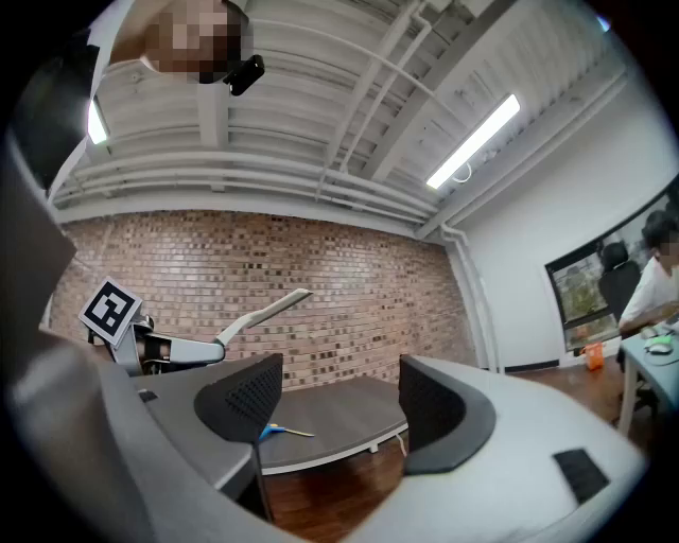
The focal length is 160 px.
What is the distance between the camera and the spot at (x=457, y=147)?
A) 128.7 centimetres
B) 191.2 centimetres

A)

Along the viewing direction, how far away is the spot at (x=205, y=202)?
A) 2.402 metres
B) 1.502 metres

B)

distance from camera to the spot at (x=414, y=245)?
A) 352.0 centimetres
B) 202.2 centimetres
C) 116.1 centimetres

A)

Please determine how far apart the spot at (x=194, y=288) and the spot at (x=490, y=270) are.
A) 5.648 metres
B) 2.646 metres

A)

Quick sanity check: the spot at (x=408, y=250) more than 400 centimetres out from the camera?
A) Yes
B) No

B)

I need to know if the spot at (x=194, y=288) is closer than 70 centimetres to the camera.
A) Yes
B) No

B)

